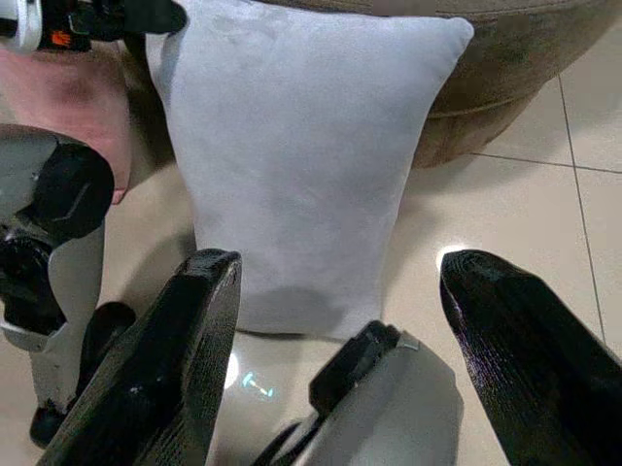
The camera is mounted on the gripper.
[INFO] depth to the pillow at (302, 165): 0.34 m
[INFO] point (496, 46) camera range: 0.37 m
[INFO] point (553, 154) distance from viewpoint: 0.71 m
